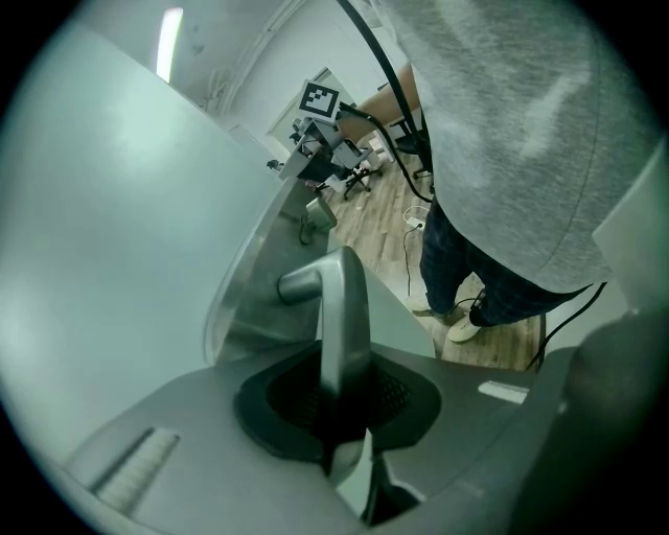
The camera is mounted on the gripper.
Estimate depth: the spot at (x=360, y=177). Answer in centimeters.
205
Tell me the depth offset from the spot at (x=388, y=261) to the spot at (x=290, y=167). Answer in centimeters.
-95
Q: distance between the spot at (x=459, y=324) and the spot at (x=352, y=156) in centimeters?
89
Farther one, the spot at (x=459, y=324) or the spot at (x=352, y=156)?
spot at (x=459, y=324)
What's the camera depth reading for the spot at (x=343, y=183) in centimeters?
236
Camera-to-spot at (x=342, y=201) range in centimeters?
221
